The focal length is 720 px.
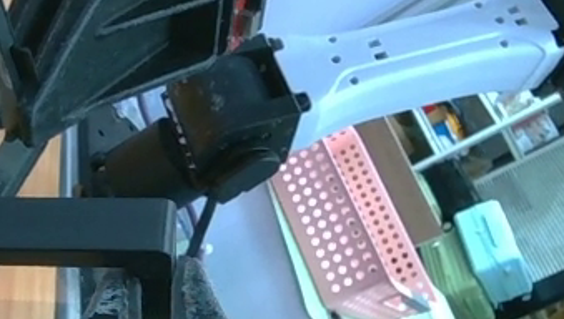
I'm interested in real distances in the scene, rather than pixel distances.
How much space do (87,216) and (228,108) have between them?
0.33m

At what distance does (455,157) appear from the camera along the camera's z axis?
4700 mm

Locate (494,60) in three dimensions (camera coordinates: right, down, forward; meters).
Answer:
(0.134, -0.064, 0.494)

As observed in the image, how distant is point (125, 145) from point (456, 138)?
444.2cm

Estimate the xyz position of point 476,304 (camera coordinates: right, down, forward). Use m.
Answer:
(1.067, 0.819, 4.219)

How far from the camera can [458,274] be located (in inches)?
165.59

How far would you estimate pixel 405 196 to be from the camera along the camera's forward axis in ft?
11.95

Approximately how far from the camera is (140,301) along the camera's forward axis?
109mm

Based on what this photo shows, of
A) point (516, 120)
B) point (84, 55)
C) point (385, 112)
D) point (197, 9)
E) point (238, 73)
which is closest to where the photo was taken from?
point (84, 55)

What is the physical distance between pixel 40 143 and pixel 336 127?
0.31 m

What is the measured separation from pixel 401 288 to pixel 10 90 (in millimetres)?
687

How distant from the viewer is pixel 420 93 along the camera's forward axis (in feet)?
1.63

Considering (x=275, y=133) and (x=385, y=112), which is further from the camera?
(x=385, y=112)

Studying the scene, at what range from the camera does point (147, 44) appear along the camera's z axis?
0.23m

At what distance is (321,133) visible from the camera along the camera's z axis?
482 mm

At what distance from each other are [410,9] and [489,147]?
416.1cm

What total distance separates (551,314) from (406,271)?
12.234ft

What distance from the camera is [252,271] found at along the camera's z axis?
0.70 metres

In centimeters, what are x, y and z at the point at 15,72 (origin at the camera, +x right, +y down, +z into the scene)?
(-7.2, -2.4, 18.8)

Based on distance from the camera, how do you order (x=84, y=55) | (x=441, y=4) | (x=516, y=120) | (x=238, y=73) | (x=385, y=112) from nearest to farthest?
(x=84, y=55) → (x=238, y=73) → (x=385, y=112) → (x=441, y=4) → (x=516, y=120)

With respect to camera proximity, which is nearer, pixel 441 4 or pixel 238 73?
pixel 238 73

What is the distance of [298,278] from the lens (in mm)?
800

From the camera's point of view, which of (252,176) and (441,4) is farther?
(441,4)
